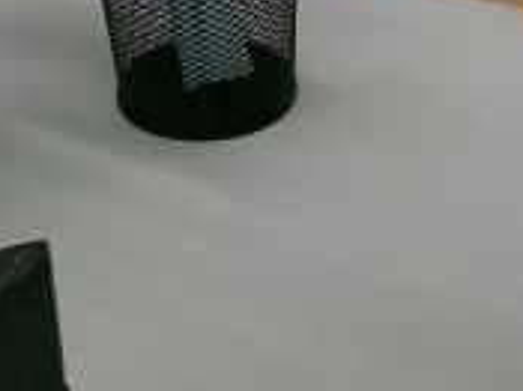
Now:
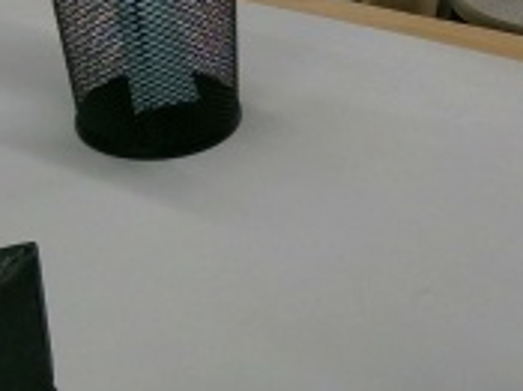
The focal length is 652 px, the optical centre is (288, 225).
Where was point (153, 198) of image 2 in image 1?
[209, 185]
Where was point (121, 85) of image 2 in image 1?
[171, 57]
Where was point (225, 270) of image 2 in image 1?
[297, 269]
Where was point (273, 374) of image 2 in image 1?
out of view
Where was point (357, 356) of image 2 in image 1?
[454, 373]
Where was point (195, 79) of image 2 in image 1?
[250, 50]
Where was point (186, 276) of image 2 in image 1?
[254, 276]
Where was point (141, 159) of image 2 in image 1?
[192, 140]
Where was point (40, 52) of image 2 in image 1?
[71, 17]
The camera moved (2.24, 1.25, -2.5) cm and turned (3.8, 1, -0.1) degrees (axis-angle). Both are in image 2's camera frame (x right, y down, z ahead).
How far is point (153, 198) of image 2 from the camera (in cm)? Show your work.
In image 1: (209, 185)
Lens distortion: small
Without the rotation = (209, 185) rotated by (-3.8, -1, 0.1) degrees = (198, 228)
Disparity in x = 198 − 153 = 45 px
Pixels from centre = 198 − 288 = -90 px
Depth = (focal length × move right − pixels from centre × move ahead) / disparity = (652 × 2.24 − (-90) × (-2.5)) / 45 = (1460.48 − 225) / 45 = 1235.48 / 45 = 27.5 cm
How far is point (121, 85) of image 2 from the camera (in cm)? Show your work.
In image 1: (171, 57)
Lens distortion: small
Without the rotation = (171, 57) rotated by (-3.8, -1, 0.1) degrees = (161, 102)
Disparity in x = 161 − 121 = 40 px
Pixels from centre = 161 − 288 = -127 px
Depth = (focal length × move right − pixels from centre × move ahead) / disparity = (652 × 2.24 − (-127) × (-2.5)) / 40 = (1460.48 − 317.5) / 40 = 1142.98 / 40 = 28.6 cm
